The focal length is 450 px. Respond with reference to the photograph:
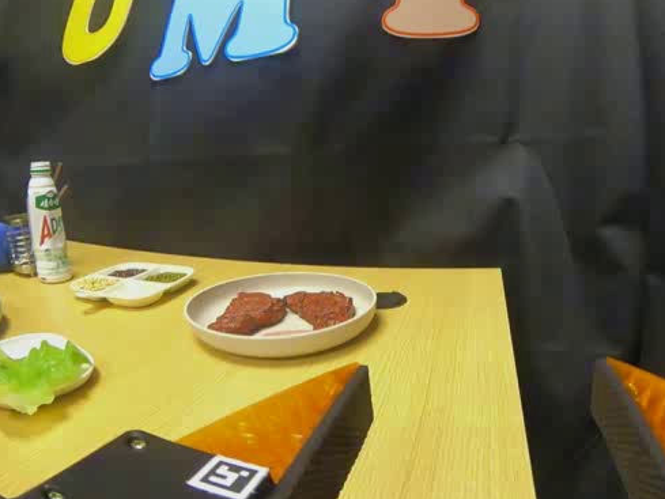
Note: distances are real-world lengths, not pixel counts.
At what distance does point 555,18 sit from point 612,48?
0.100 meters

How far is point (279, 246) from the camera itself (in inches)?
29.49

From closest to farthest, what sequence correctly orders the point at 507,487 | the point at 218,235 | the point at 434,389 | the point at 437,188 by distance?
1. the point at 507,487
2. the point at 434,389
3. the point at 437,188
4. the point at 218,235

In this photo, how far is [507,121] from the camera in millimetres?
564

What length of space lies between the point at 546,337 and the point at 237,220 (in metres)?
0.547

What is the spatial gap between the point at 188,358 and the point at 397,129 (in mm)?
462

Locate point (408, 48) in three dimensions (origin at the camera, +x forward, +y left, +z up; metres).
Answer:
(0.584, -0.095, 0.335)

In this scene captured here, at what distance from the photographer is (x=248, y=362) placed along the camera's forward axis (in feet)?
1.202

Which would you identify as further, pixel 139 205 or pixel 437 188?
pixel 139 205

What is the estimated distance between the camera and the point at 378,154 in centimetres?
65.2

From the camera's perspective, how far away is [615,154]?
0.498m

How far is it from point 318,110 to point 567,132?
1.248ft

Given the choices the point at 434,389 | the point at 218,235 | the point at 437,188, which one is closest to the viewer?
the point at 434,389

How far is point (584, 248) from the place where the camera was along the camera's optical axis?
1.802ft

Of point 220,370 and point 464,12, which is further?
point 464,12

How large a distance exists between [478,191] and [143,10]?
84.1 centimetres

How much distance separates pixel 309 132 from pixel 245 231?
0.733 ft

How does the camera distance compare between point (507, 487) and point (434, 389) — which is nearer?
point (507, 487)

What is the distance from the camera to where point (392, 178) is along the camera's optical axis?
0.653m

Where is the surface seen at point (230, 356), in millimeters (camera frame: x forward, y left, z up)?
(376, 95, -106)

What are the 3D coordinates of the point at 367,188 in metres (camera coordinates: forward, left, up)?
(0.672, -0.052, 0.106)

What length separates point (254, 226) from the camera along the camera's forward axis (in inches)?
29.98

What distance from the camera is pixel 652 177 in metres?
0.487
